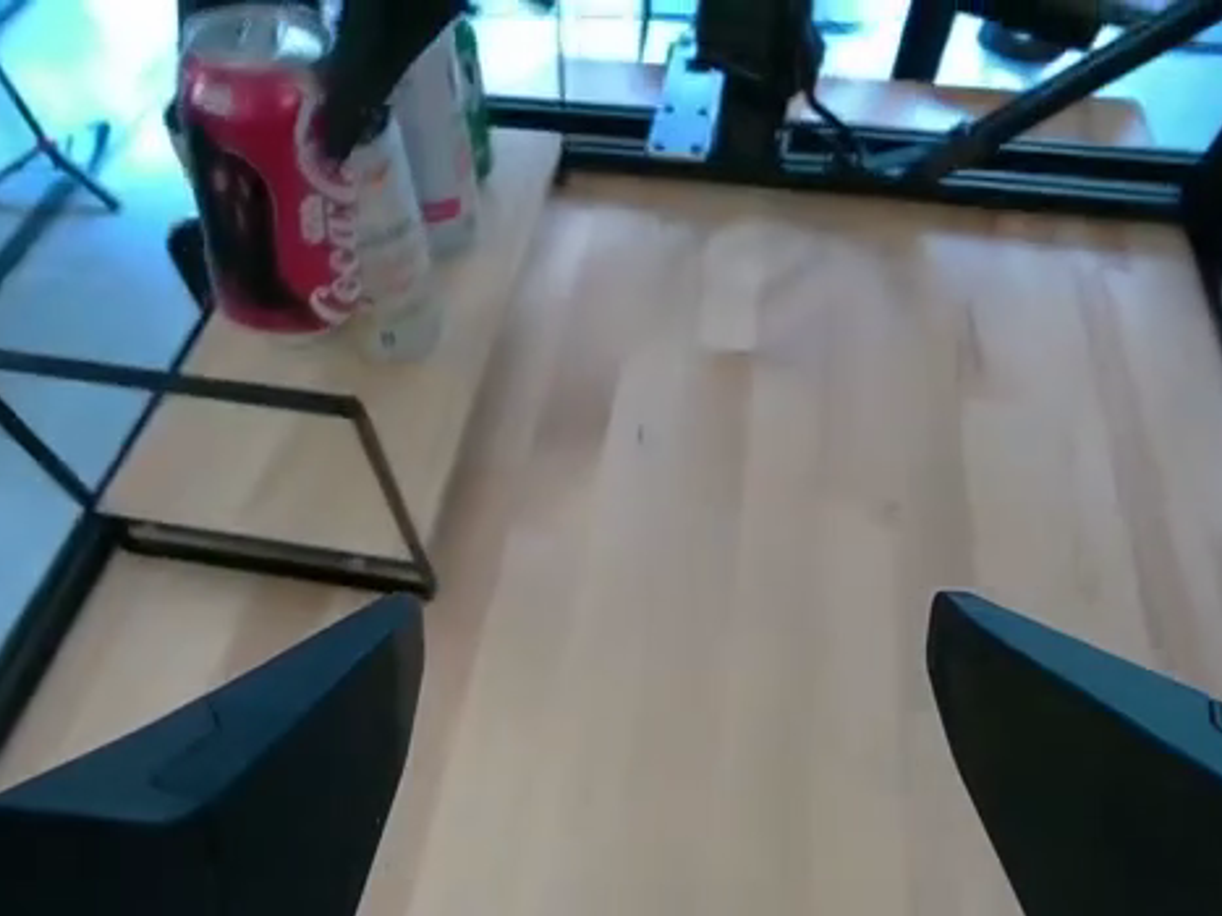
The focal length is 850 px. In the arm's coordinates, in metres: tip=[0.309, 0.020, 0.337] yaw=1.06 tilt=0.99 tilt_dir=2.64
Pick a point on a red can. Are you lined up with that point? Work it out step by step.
Red can: pixel (276, 194)
Where the gripper would land if lowered vertically: below the picture
Error right in the picture ≈ -0.133 m
Error up in the picture ≈ 0.236 m
Picture right, in the arm's axes = (cos(yaw), sin(yaw)) = (cos(1.06), sin(1.06)) = (0.489, 0.872)
Picture up, in the arm's axes = (-sin(yaw), cos(yaw)) = (-0.872, 0.489)
Move = error right × picture right + error up × picture up = -0.133 × (0.489, 0.872) + 0.236 × (-0.872, 0.489) = (-0.271, -0.001) m
New position = tip + move = (0.309, 0.020) + (-0.271, -0.001) = (0.038, 0.019) m
Length of the move = √((-0.271)² + (-0.001)²) = 0.271 m
Lined up (within 0.02 m)? 0.271 ≥ 0.02, so no
